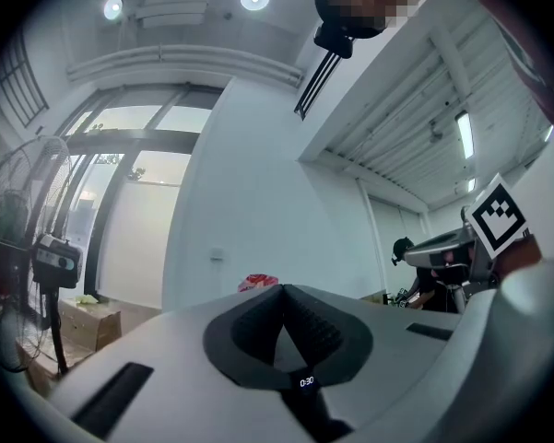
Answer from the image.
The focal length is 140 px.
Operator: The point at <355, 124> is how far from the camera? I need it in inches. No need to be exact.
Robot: about 57 inches
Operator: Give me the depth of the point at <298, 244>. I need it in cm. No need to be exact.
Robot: about 132 centimeters
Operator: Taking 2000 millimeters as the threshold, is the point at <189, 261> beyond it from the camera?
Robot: nope
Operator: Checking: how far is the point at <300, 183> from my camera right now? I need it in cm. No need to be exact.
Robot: about 159 centimeters
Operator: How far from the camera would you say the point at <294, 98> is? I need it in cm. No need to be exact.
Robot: about 246 centimeters
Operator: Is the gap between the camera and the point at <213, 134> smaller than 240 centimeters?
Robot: yep
